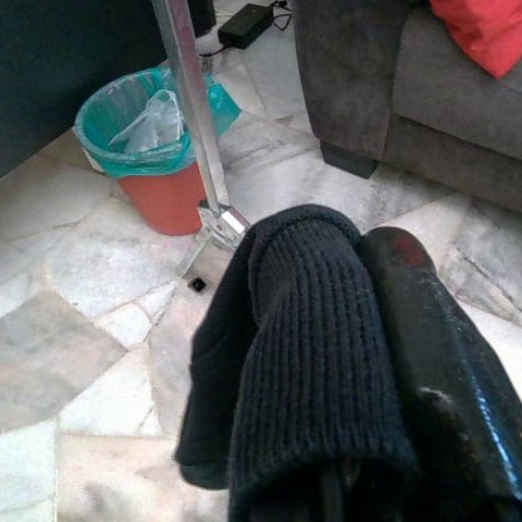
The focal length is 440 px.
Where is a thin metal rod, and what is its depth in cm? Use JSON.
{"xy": [210, 174], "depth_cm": 52.2}
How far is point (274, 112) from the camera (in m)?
1.22
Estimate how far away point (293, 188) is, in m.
1.05
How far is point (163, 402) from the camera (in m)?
0.77
